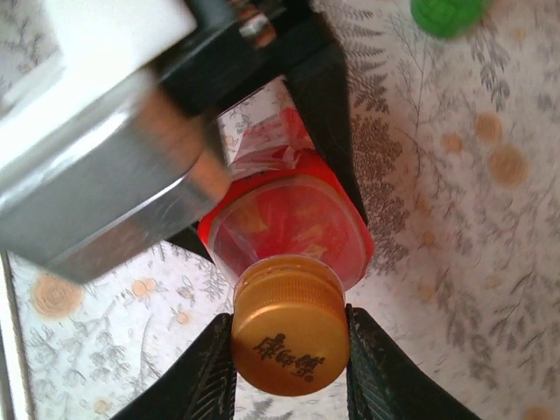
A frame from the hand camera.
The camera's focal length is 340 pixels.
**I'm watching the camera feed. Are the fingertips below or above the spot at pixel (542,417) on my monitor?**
above

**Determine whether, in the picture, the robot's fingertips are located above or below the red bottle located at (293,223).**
below

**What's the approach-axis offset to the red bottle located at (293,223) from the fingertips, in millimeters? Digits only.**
30

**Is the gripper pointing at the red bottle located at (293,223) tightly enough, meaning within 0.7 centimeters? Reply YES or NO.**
NO

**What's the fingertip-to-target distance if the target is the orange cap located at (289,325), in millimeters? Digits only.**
14

